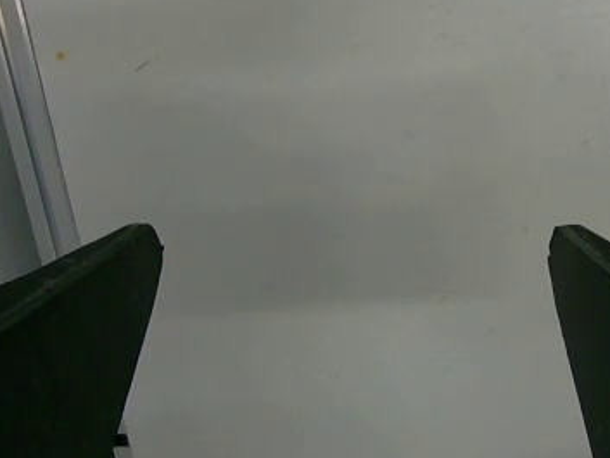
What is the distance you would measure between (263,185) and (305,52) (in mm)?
60

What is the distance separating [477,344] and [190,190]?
14.2cm

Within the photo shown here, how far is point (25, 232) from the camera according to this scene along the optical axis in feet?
1.34

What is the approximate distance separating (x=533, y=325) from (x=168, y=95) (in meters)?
0.18

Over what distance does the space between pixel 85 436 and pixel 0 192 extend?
0.31 meters

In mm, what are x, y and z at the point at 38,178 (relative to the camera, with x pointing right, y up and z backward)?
(-125, 24, -333)

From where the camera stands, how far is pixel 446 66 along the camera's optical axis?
254 millimetres

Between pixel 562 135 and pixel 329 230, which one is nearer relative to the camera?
pixel 562 135

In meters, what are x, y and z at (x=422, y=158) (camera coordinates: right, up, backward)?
(0.048, 0.029, -0.269)

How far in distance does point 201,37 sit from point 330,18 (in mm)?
56

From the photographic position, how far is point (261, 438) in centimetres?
33.9

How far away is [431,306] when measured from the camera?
29.1 centimetres

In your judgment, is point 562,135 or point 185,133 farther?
point 185,133

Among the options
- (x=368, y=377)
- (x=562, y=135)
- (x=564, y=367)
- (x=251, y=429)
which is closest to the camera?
(x=562, y=135)

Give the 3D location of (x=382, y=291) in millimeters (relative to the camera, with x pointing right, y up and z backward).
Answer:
(34, -27, -294)

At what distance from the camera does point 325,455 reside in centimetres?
33.3

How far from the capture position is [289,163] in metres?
0.29

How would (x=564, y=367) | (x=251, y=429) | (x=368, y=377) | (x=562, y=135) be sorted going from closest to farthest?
(x=562, y=135) < (x=564, y=367) < (x=368, y=377) < (x=251, y=429)

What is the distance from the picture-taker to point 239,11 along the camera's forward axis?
269mm

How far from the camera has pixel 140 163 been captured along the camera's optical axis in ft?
1.00

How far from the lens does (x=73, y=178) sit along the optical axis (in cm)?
31.8

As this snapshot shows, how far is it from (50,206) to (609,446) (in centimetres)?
28.4
